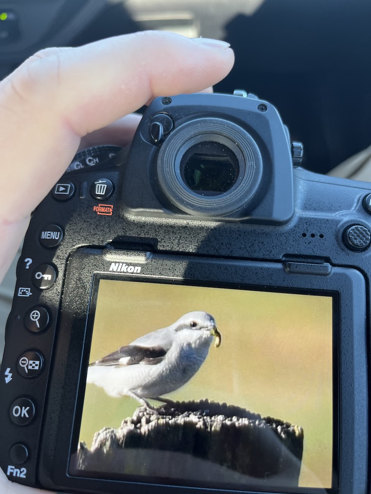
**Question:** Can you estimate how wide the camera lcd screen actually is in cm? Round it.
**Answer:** 7

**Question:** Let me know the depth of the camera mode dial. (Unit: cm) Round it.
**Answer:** 20

